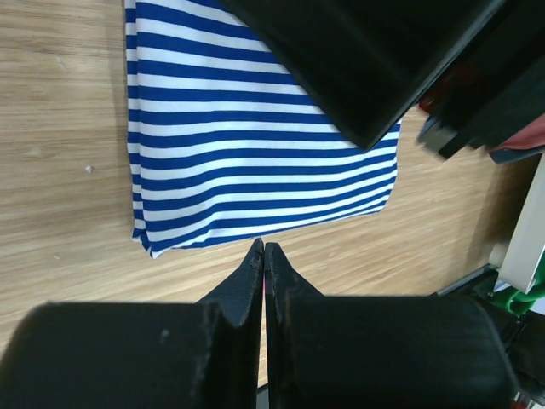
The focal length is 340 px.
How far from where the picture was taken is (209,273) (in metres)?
0.20

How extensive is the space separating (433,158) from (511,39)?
246 mm

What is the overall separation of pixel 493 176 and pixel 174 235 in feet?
1.29

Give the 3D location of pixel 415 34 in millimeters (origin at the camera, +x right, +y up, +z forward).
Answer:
(31, 38, 72)

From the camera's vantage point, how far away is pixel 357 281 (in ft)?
1.00

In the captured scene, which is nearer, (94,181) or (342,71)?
(342,71)

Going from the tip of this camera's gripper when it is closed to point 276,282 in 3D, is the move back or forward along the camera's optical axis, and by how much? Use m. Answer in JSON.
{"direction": "back", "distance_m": 0.056}

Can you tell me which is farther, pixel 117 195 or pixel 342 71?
pixel 117 195

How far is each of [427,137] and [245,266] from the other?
66 mm

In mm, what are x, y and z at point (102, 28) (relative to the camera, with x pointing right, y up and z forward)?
(-68, 71, 132)

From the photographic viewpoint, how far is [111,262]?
16.7 cm

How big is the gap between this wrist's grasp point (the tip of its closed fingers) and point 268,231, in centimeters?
5.2

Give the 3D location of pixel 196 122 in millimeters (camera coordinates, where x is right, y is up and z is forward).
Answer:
(-36, 39, 154)

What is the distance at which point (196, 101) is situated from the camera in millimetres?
151

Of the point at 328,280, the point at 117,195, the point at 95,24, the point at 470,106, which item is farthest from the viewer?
the point at 328,280

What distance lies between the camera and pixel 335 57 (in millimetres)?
91

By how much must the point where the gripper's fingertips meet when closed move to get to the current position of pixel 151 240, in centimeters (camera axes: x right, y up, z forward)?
(-5.4, 0.2, 0.7)

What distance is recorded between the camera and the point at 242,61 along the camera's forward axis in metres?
0.16

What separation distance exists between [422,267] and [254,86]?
0.30 metres

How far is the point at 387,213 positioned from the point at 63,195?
0.24m

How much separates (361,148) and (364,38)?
29 mm

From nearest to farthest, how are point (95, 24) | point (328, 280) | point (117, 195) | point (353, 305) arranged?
point (353, 305) → point (95, 24) → point (117, 195) → point (328, 280)

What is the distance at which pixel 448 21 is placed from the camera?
0.07 meters

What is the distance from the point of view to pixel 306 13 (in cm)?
8.7

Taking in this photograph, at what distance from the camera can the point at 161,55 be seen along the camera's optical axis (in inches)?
5.27

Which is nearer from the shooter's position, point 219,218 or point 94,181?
point 94,181

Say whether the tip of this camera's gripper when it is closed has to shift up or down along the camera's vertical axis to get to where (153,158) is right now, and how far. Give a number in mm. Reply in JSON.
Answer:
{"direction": "up", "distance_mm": 39}
